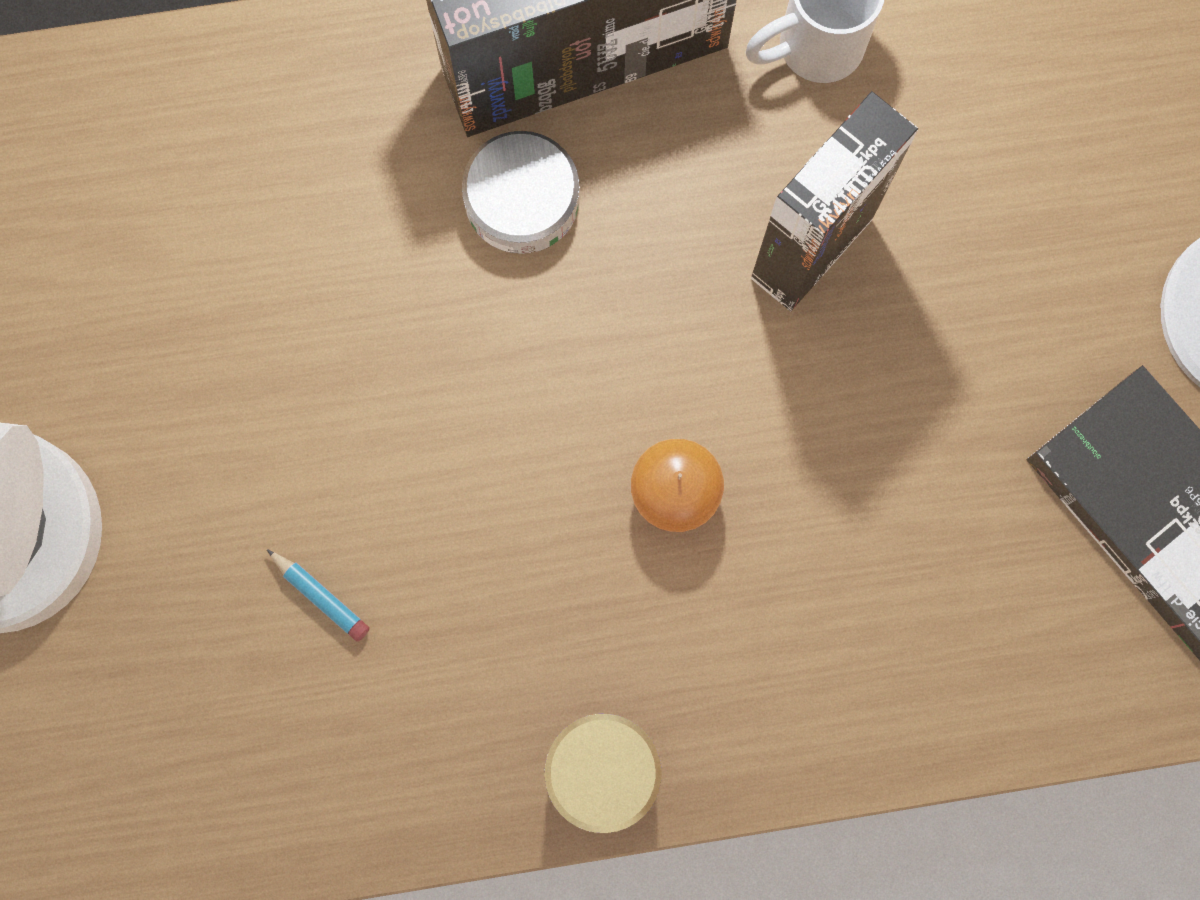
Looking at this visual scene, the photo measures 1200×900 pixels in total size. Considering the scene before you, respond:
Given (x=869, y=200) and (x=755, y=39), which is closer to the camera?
(x=869, y=200)

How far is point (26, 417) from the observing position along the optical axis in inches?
46.58

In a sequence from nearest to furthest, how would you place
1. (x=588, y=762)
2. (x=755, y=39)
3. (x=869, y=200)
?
(x=588, y=762) → (x=869, y=200) → (x=755, y=39)

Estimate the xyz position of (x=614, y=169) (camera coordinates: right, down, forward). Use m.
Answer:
(0.011, -0.209, 1.220)

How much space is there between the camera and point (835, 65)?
47.37 inches

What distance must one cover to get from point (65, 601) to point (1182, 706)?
0.79 meters

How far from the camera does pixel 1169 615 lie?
1.14 metres

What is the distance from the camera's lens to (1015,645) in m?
1.15

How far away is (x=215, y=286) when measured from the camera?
3.943ft

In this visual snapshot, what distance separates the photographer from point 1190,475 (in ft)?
3.77

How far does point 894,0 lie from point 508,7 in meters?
0.34

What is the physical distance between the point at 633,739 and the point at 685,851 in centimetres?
100.2

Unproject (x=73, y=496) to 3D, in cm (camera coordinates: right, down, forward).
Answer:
(-36.6, 3.2, 113.7)

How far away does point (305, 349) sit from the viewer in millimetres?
1193

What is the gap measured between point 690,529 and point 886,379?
18.7 centimetres

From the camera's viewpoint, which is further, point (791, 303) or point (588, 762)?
point (791, 303)

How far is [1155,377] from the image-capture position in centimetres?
119.1
